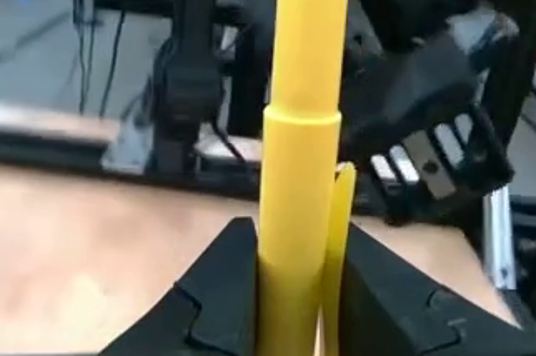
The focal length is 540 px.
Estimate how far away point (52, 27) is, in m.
4.513
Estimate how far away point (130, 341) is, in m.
0.061
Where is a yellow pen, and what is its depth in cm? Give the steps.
Pixel: (298, 87)
Edge pixels: (264, 133), (338, 138)
Apparent span = sqrt((338 - 264)**2 + (138 - 133)**2) = 74 px
Real span ~ 1.1 cm
Depth = focal length * real span / apparent span = 540 * 1.1 / 74 = 8.0 cm
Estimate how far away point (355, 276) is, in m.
0.078
